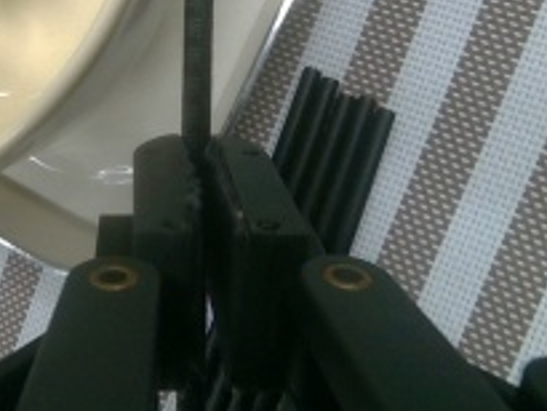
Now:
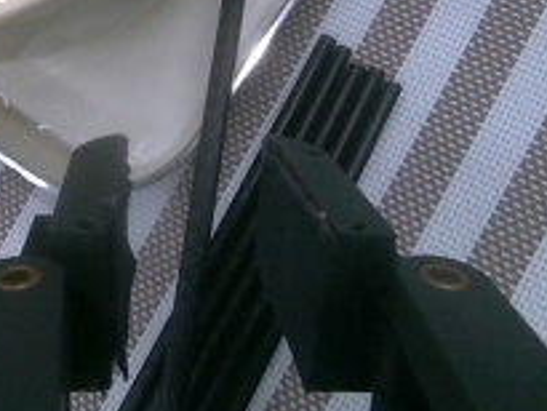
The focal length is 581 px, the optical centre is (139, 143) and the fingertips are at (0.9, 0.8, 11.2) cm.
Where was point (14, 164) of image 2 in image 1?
[19, 249]
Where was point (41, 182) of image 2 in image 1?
[48, 265]
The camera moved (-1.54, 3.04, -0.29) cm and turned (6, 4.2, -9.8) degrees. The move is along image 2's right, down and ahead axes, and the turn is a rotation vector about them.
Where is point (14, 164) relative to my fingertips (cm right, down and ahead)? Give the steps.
Same point in image 1: (19, 249)
Lens distortion: small
Without the rotation = (19, 249) rotated by (-6, -4.2, 9.8) degrees = (-52, 289)
Shift in y = 289 - 164 = 125 px
Pixels from centre = 289 - 143 = 146 px
Depth = (focal length · move down - pixels from centre · move ahead) / shift = (581 · 3.04 - 146 · (-0.29)) / 125 = (1766.24 - (-42.34)) / 125 = 1808.58 / 125 = 14.5 cm
Right of the camera = (x - centre x) · depth / focal length = (14 - 139) · 14.5 / 581 = -3.1 cm
Down from the camera = (y - centre y) · depth / focal length = (164 - 143) · 14.5 / 581 = 0.5 cm
Offset = (right, down, depth) - fingertips = (-3.1, 0.5, 14.5) - (0.9, 0.8, 11.2) = (-4.0, -0.3, 3.3) cm
If I closed now, would that point be between the fingertips? no
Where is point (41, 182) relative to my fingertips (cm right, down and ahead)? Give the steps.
Same point in image 1: (48, 265)
Lens distortion: small
Without the rotation = (48, 265) rotated by (-6, -4.2, 9.8) degrees = (-25, 310)
Shift in y = 310 - 182 = 128 px
Pixels from centre = 310 - 143 = 167 px
Depth = (focal length · move down - pixels from centre · move ahead) / shift = (581 · 3.04 - 167 · (-0.29)) / 128 = (1766.24 - (-48.43)) / 128 = 1814.67 / 128 = 14.2 cm
Right of the camera = (x - centre x) · depth / focal length = (41 - 139) · 14.2 / 581 = -2.4 cm
Down from the camera = (y - centre y) · depth / focal length = (182 - 143) · 14.2 / 581 = 1.0 cm
Offset = (right, down, depth) - fingertips = (-2.4, 1.0, 14.2) - (0.9, 0.8, 11.2) = (-3.3, 0.2, 3.0) cm
If I closed now, would that point be between the fingertips? no
